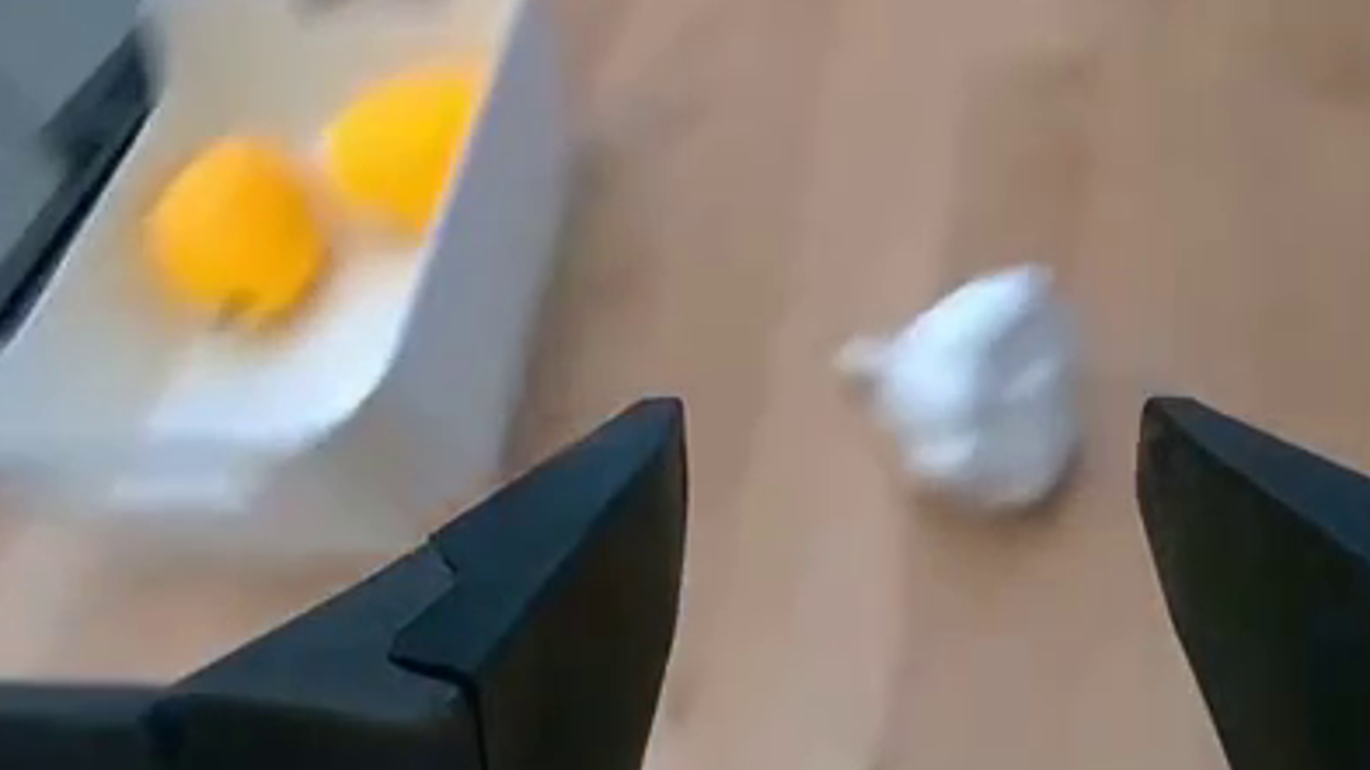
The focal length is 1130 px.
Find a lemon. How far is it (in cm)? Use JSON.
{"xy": [235, 231], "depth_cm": 35.5}
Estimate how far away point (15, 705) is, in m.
0.04
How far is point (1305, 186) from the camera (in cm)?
36.0
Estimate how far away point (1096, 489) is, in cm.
30.6
